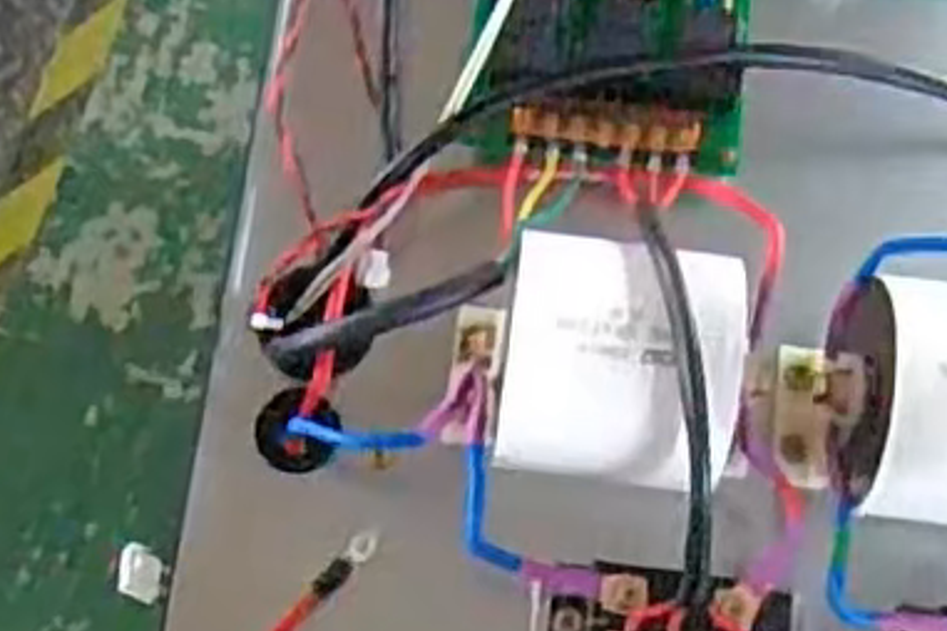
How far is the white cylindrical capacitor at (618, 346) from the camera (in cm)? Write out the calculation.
Edges: (503, 346), (744, 379)
Actual size ≈ 7.8 cm
Size in pixels = √((744 − 503)² + (379 − 346)²) = 243 px
Focal length ≈ 1440 px
Depth = focal length × actual size / size in pixels = 1440 × 7.8 / 243 = 46.2 cm
